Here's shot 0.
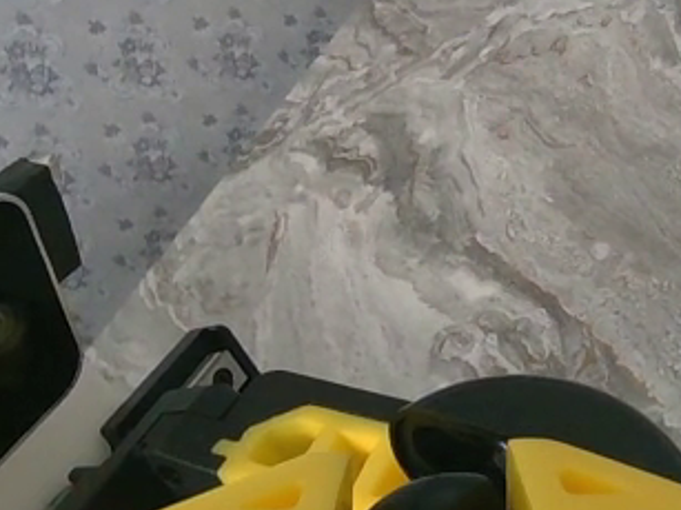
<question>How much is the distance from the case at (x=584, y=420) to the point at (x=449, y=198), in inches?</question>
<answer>About 17.4 in.</answer>
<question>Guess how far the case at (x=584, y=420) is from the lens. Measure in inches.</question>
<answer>About 4.7 in.</answer>
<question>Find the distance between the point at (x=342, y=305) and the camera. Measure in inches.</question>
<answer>About 22.5 in.</answer>
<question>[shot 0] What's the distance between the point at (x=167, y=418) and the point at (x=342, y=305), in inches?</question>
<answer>About 15.5 in.</answer>
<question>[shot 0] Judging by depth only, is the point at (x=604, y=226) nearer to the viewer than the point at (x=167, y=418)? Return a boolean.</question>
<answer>False</answer>
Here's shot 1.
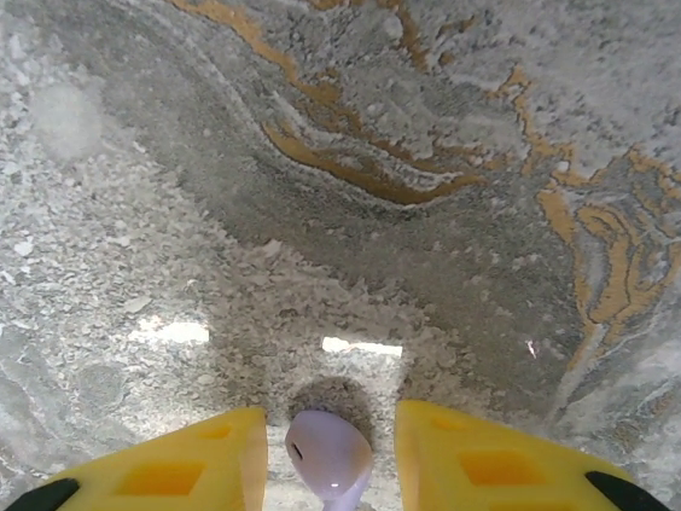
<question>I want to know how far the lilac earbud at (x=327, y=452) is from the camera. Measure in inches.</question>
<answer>About 3.5 in.</answer>
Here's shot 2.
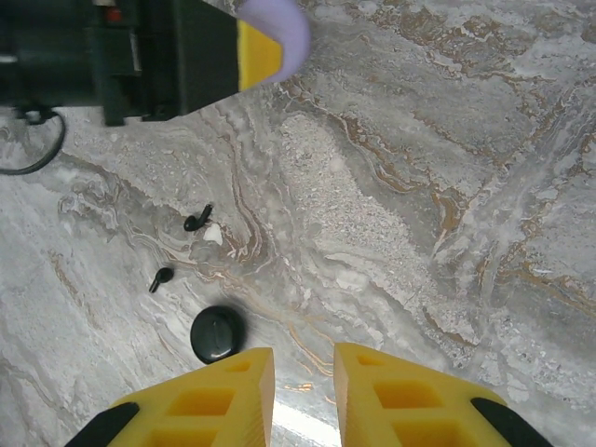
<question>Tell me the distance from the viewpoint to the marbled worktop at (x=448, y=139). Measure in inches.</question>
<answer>About 10.3 in.</answer>
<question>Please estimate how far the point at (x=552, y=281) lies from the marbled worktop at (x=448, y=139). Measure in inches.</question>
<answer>About 4.6 in.</answer>
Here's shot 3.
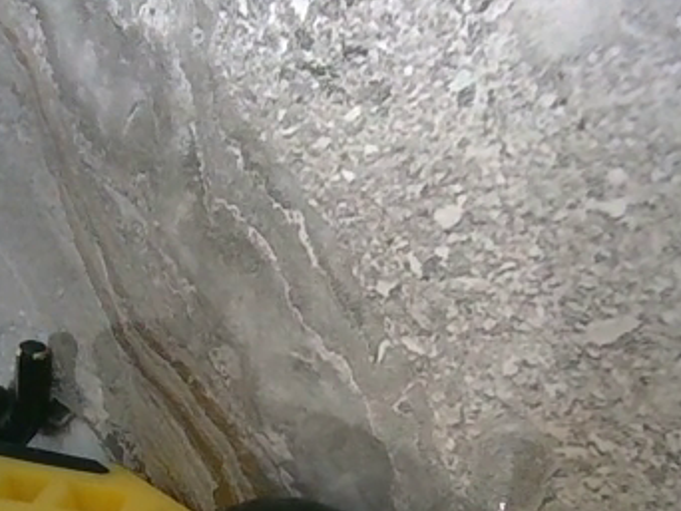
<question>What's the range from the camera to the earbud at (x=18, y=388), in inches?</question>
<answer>About 6.2 in.</answer>
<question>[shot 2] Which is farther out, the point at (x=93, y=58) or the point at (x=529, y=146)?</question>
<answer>The point at (x=529, y=146).</answer>
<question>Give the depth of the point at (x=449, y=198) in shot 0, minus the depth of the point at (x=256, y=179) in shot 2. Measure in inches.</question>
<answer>9.3 in.</answer>
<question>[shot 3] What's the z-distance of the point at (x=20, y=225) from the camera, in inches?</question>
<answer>About 6.1 in.</answer>
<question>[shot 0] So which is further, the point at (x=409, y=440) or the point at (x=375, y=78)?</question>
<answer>The point at (x=375, y=78).</answer>
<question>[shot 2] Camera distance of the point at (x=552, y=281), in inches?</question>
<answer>About 8.8 in.</answer>
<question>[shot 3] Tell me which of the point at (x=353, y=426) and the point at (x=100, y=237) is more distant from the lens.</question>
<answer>The point at (x=100, y=237).</answer>
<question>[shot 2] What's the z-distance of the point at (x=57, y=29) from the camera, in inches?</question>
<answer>About 5.2 in.</answer>
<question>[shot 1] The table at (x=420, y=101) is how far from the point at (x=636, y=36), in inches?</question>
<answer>About 1.2 in.</answer>
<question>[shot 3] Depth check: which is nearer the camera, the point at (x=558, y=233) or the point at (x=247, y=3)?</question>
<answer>The point at (x=558, y=233).</answer>
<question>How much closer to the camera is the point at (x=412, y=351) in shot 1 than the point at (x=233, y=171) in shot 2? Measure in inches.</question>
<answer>9.6 in.</answer>
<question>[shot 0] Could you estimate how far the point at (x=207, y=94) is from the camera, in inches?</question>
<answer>About 29.3 in.</answer>
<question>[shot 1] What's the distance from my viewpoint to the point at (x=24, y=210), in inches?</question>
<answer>About 3.2 in.</answer>
